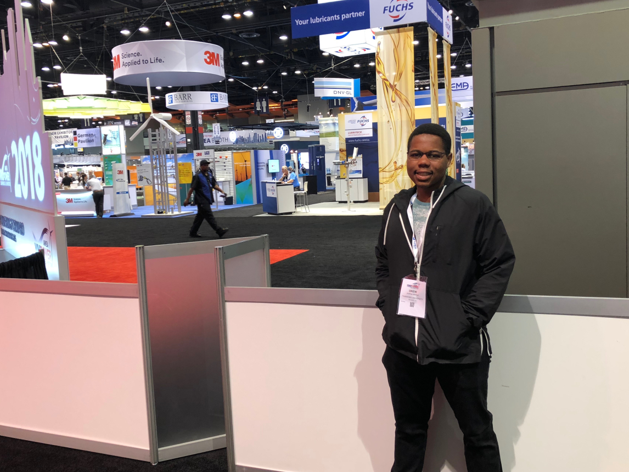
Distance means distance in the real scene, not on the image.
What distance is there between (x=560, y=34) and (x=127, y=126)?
111ft

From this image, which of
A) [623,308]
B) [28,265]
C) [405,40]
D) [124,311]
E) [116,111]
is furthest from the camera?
[116,111]

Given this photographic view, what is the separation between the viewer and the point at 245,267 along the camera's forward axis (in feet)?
8.48

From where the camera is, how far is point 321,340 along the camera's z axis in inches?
85.5

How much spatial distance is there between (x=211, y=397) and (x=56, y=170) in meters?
31.8

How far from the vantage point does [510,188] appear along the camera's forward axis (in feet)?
11.1

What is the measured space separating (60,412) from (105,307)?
63 cm

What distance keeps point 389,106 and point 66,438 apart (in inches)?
454

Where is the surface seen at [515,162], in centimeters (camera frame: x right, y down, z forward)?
(125, -46, 335)

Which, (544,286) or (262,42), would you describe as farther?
(262,42)

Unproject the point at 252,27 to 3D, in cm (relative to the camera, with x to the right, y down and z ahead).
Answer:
(-191, -643, 1678)

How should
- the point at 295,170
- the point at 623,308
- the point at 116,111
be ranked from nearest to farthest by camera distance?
the point at 623,308 < the point at 116,111 < the point at 295,170

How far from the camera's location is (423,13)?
30.5 ft

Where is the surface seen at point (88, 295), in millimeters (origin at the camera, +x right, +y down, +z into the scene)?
(-1039, 271, 2548)

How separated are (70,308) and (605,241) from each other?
2962mm

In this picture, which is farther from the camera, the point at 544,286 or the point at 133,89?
the point at 133,89

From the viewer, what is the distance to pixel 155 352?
250cm

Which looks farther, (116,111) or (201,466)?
(116,111)

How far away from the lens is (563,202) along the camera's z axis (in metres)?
3.29

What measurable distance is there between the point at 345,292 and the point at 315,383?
413mm

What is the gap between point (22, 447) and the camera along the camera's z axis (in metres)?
2.78

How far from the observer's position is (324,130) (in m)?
24.1

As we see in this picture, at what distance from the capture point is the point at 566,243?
330 centimetres
